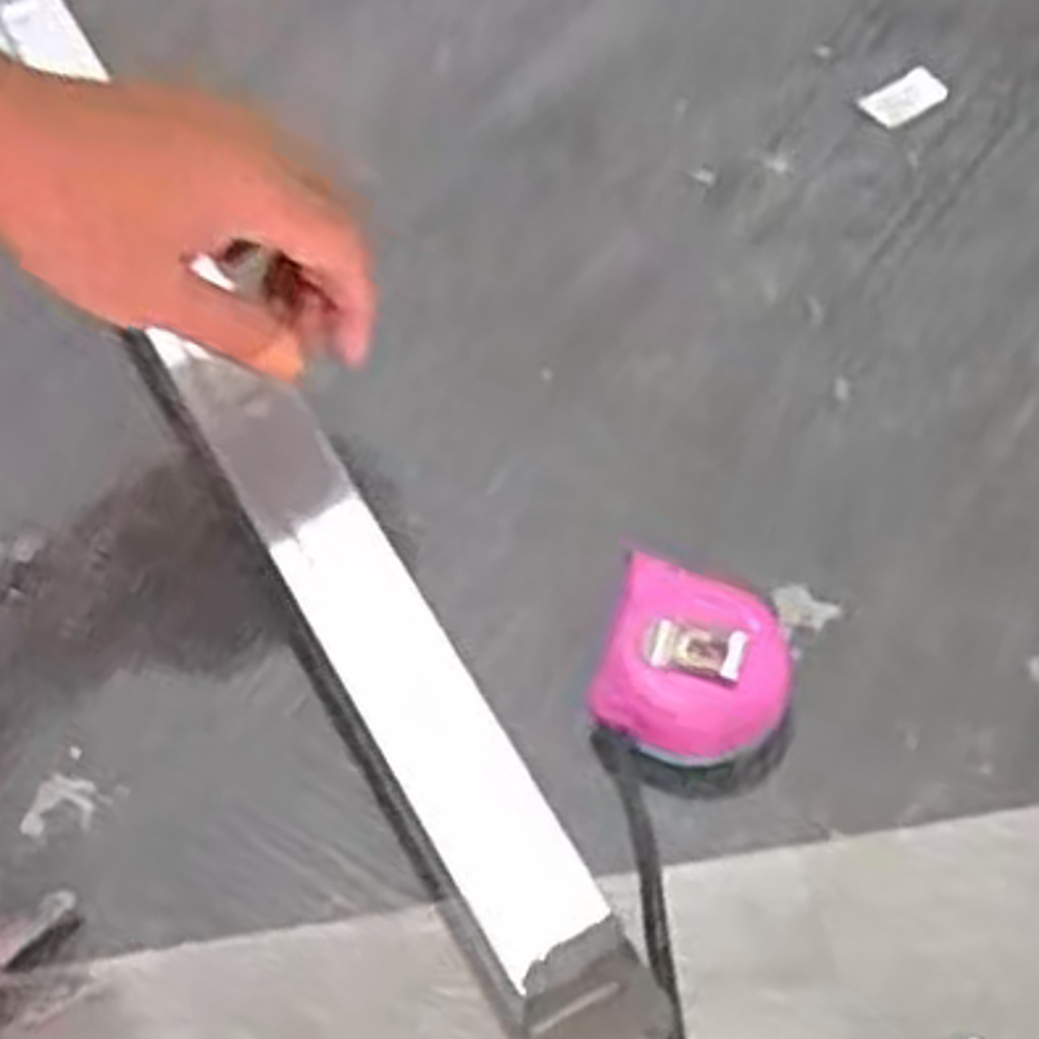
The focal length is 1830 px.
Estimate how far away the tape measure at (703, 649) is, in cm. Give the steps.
Edges: (603, 643), (790, 703)
True span ≈ 7.0 cm
Span in the image = √((790 − 603)² + (703 − 643)²) = 196 px
Distance from the camera = focal length × true span ÷ span in the image = 1830 × 7.0 ÷ 196 = 65.4 cm
